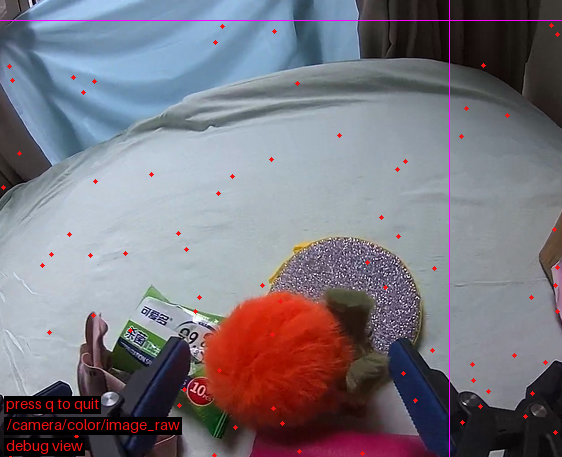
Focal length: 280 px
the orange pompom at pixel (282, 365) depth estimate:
10cm
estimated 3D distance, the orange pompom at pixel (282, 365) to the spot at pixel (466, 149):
32cm
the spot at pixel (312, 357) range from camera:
10cm
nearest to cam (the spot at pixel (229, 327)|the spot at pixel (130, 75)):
the spot at pixel (229, 327)
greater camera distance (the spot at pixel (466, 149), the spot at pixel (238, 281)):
the spot at pixel (466, 149)
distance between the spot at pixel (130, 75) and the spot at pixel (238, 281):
79cm
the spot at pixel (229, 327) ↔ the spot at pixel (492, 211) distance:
24cm
